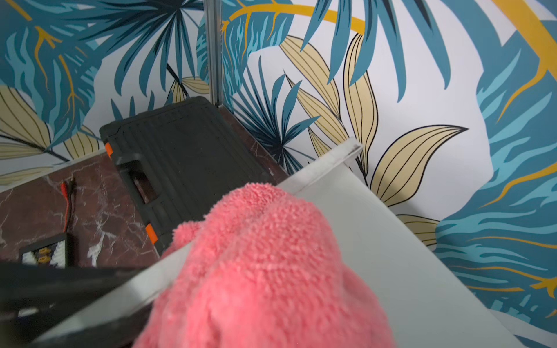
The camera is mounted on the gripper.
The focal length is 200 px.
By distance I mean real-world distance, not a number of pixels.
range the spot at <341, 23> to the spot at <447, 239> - 399mm
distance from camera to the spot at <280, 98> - 493mm
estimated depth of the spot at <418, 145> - 321mm
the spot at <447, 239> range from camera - 354mm
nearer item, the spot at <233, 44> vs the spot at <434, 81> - the spot at <434, 81>
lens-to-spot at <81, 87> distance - 435mm
